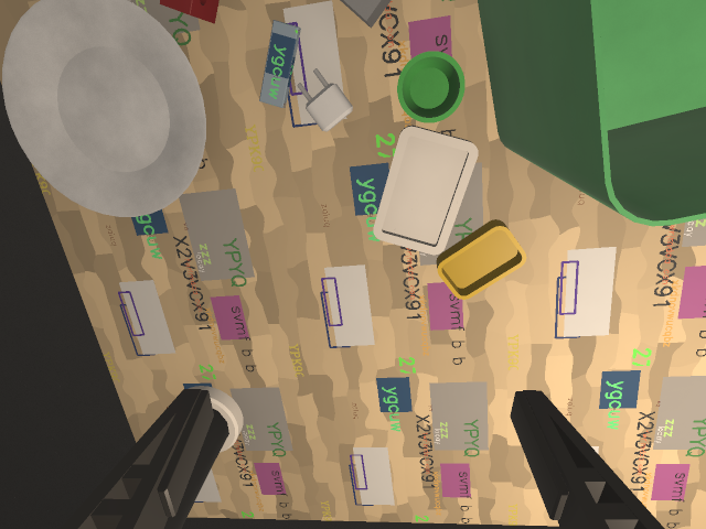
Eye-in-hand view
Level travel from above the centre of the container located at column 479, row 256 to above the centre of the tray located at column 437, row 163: 0.086 m
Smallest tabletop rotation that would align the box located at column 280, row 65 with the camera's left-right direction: 75 deg
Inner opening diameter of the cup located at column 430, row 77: 0.045 m
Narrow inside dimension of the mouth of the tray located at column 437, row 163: 0.055 m
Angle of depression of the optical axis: 68 deg
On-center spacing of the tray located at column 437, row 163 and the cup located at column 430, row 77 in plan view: 0.090 m
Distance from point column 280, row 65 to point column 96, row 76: 0.182 m
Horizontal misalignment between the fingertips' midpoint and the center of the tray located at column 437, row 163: 0.026 m
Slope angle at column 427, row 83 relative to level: 0 deg
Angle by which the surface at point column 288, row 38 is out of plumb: 90 deg
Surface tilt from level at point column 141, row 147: 0 deg
